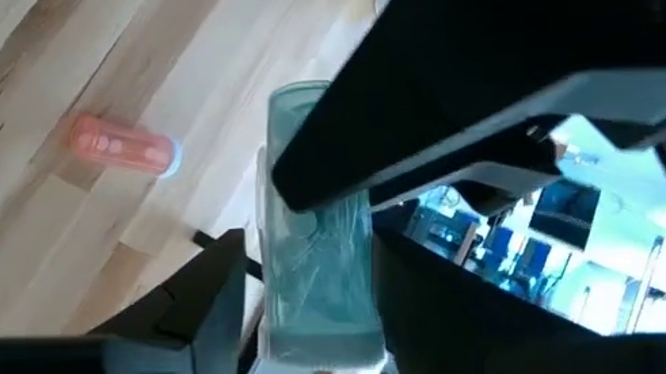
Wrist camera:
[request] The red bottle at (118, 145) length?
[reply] 0.068 metres
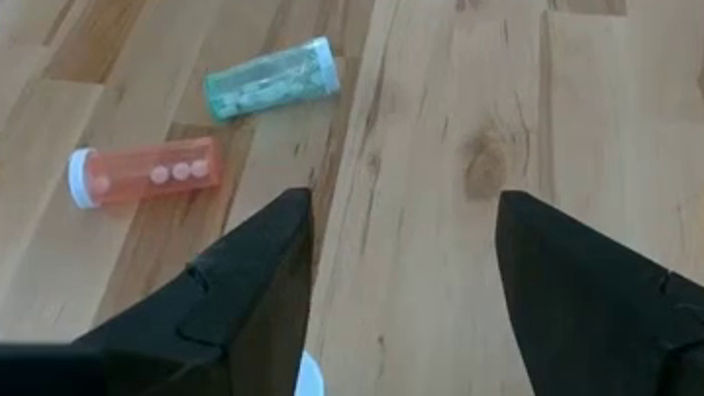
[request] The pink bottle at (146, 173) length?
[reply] 0.064 metres
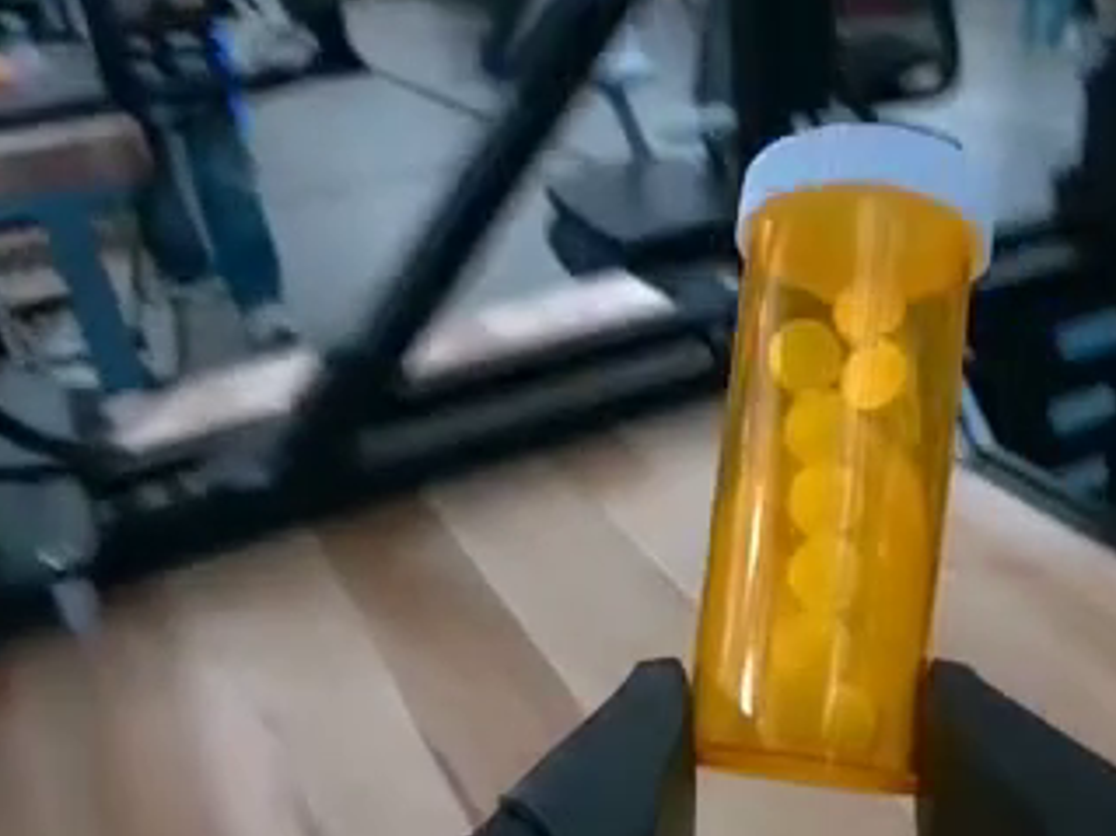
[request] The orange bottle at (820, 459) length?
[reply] 0.055 metres
